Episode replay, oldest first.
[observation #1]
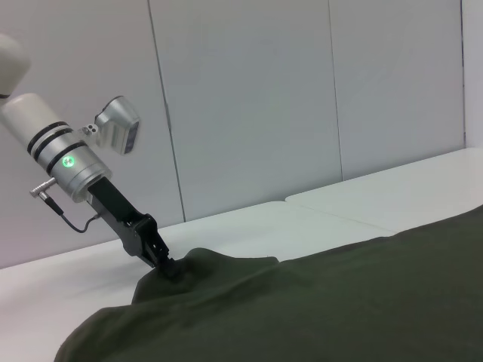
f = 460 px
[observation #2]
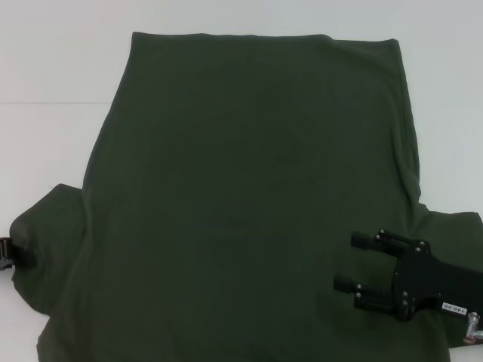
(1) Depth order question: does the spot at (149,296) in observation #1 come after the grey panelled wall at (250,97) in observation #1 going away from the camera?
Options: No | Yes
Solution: No
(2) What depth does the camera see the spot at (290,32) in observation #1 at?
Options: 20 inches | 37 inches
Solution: 37 inches
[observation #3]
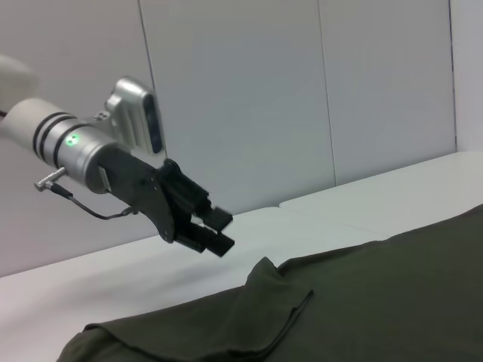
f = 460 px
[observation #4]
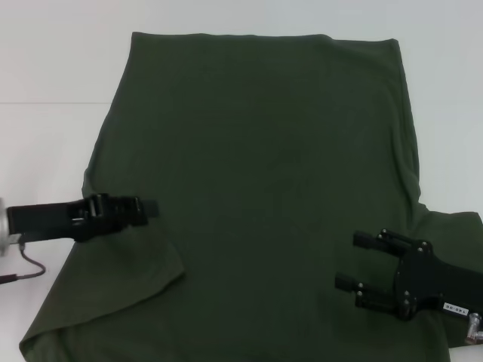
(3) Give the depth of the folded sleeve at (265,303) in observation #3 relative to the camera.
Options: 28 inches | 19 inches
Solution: 19 inches
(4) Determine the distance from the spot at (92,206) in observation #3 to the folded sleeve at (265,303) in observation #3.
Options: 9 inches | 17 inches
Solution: 17 inches
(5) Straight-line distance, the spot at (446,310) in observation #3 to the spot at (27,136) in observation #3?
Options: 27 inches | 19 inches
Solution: 19 inches
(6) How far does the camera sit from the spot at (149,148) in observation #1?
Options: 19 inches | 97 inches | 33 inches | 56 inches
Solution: 33 inches
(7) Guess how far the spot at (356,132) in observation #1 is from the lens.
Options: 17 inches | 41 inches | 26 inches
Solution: 41 inches
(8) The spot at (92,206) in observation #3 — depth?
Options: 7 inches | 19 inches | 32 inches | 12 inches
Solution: 32 inches
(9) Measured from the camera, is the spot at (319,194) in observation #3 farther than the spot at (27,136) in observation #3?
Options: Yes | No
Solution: Yes
